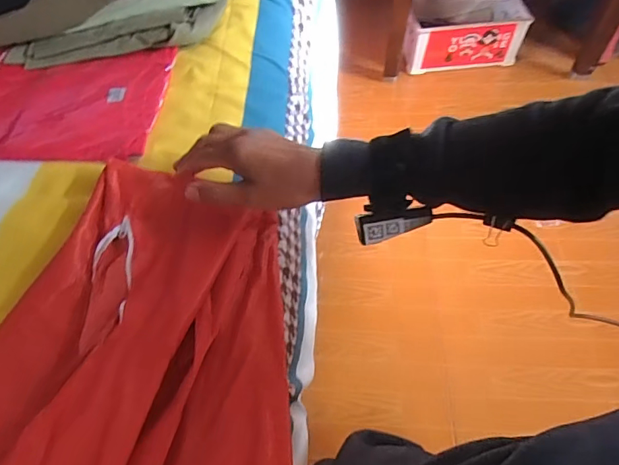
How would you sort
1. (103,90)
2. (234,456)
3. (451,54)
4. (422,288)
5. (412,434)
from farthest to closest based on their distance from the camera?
(451,54) → (422,288) → (412,434) → (103,90) → (234,456)

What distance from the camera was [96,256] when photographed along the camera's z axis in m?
0.45

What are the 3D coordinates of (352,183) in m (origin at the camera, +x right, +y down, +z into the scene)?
(0.039, -0.045, 0.430)

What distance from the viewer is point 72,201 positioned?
50.9 centimetres

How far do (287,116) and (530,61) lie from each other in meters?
1.11

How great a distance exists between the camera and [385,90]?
4.557 feet

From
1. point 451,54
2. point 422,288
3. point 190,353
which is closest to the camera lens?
point 190,353

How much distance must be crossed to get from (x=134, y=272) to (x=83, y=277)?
0.05m

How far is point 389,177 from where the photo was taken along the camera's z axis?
16.44 inches

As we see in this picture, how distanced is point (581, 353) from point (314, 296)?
67.8 cm

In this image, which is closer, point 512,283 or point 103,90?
point 103,90

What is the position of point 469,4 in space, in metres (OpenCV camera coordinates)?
(0.484, -0.690, 1.428)

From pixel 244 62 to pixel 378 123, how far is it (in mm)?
743

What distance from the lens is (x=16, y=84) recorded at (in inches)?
24.00

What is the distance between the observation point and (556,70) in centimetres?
141.6

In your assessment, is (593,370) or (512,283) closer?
(593,370)

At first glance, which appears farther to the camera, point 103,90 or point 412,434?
point 412,434

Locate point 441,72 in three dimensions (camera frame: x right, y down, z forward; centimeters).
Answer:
(39.9, -48.5, 143.3)

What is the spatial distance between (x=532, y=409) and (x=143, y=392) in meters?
0.77

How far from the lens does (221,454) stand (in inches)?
14.82

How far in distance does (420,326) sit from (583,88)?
3.124ft

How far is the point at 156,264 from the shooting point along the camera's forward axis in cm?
45.6

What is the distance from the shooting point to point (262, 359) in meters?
0.43
